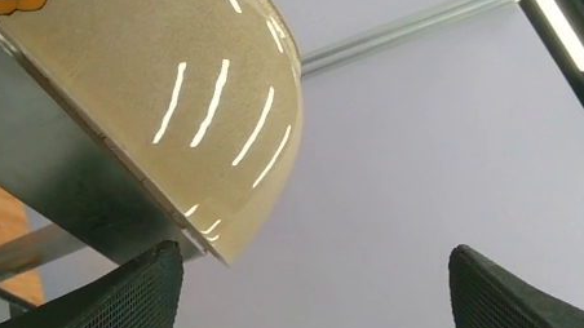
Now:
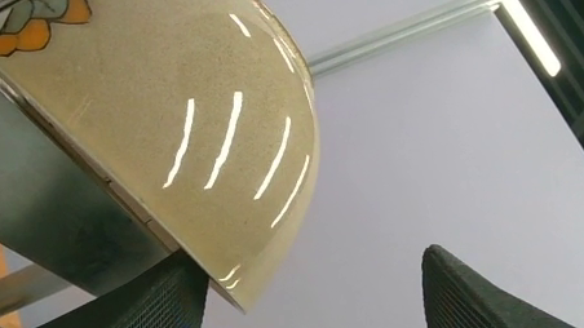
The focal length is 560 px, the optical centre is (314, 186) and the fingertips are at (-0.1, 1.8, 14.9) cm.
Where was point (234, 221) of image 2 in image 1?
[217, 178]
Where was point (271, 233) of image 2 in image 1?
[252, 192]
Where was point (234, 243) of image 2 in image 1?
[216, 199]
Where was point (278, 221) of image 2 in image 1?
[259, 181]
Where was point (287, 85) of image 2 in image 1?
[267, 51]
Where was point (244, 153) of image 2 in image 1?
[229, 115]
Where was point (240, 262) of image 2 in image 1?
[221, 218]
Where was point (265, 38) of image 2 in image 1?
[248, 6]
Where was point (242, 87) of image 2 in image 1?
[221, 50]
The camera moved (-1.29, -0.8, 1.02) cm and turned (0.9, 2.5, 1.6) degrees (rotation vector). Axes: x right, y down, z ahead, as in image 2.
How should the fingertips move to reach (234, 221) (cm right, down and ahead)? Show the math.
Same point in image 1: (217, 178)
Lens distortion: small
Corrected for the turn = (217, 178) rotated by (-0.9, -2.5, -1.6) degrees = (192, 190)
Disparity in x = 192 − 234 = -42 px
Pixels from centre = 192 − 314 = -122 px
Depth = (focal length × move right − pixels from centre × move ahead) ÷ disparity = (560 × (-1.29) − (-122) × 1.02) ÷ (-42) = (-722.4 − (-124.44)) ÷ (-42) = -597.96 ÷ (-42) = 14.2 cm
Right of the camera = (x − centre x) × depth ÷ focal length = (234 − 314) × 14.2 ÷ 560 = -2.0 cm
Down from the camera = (y − centre y) × depth ÷ focal length = (221 − 186) × 14.2 ÷ 560 = 0.9 cm
From the fingertips = (right, down, depth) − fingertips = (-2.0, 0.9, 14.2) − (-0.1, 1.8, 14.9) = (-1.9, -0.9, -0.7) cm
Between the fingers? maybe
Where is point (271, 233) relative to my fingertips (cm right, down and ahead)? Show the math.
Same point in image 1: (252, 192)
Lens distortion: small
Corrected for the turn = (252, 192) rotated by (-0.9, -2.5, -1.6) degrees = (227, 203)
Disparity in x = 227 − 271 = -44 px
Pixels from centre = 227 − 314 = -87 px
Depth = (focal length × move right − pixels from centre × move ahead) ÷ disparity = (560 × (-1.29) − (-87) × 1.02) ÷ (-44) = (-722.4 − (-88.74)) ÷ (-44) = -633.66 ÷ (-44) = 14.4 cm
Right of the camera = (x − centre x) × depth ÷ focal length = (271 − 314) × 14.4 ÷ 560 = -1.1 cm
Down from the camera = (y − centre y) × depth ÷ focal length = (233 − 186) × 14.4 ÷ 560 = 1.2 cm
From the fingertips = (right, down, depth) − fingertips = (-1.1, 1.2, 14.4) − (-0.1, 1.8, 14.9) = (-1.0, -0.6, -0.5) cm
Between the fingers? yes
